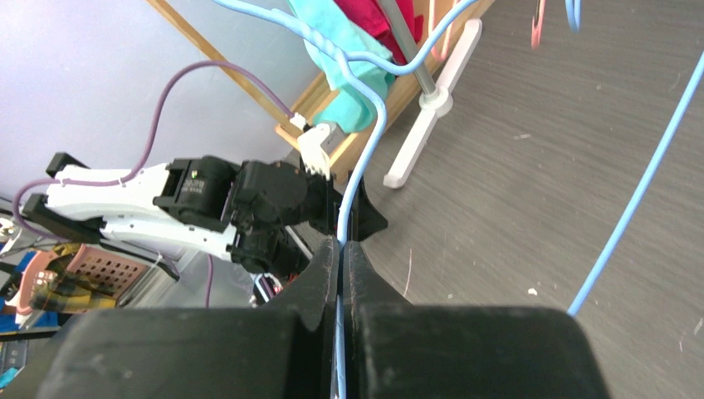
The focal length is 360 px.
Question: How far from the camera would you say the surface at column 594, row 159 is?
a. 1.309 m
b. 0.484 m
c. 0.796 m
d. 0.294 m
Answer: b. 0.484 m

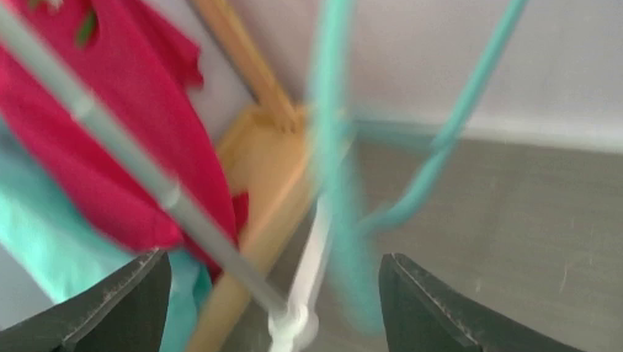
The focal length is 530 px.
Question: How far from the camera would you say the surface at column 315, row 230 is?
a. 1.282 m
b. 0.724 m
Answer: b. 0.724 m

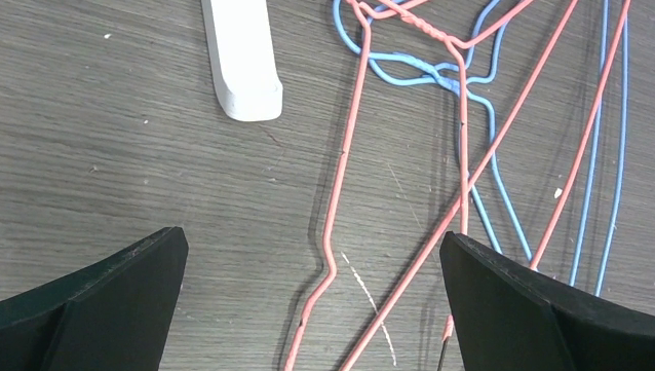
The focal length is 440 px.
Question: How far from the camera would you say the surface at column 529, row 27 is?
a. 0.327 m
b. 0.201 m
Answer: a. 0.327 m

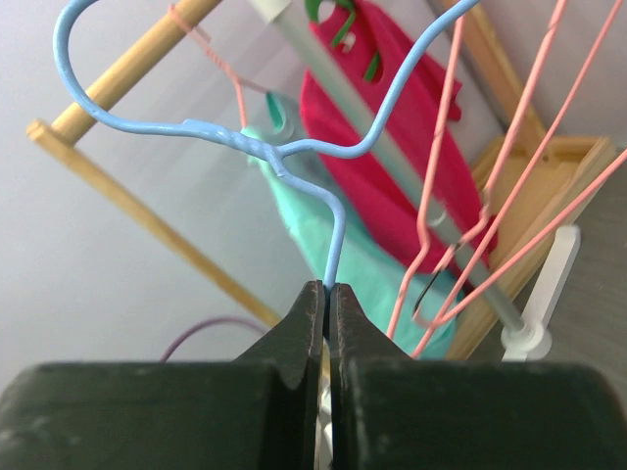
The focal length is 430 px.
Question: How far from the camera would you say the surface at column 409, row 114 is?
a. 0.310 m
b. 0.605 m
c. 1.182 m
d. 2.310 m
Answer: b. 0.605 m

